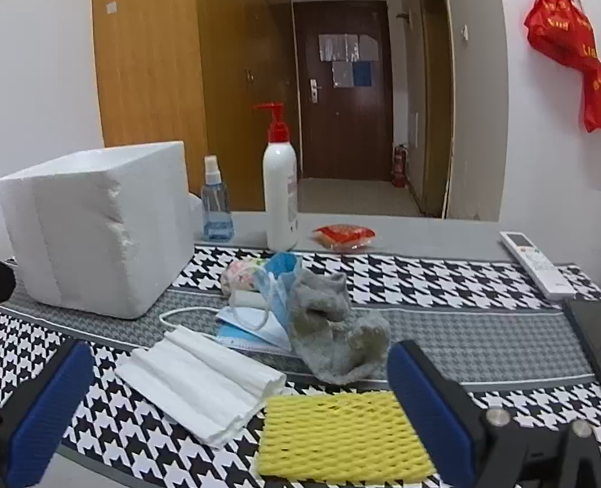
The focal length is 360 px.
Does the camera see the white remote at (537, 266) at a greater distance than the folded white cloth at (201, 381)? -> yes
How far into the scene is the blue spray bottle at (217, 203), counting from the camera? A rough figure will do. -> ~51 cm
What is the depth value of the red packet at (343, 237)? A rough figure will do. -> ~48 cm
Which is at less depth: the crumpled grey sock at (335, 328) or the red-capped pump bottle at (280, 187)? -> the crumpled grey sock
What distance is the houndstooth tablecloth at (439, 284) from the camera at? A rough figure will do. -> ~40 cm
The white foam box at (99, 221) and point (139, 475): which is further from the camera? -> the white foam box at (99, 221)
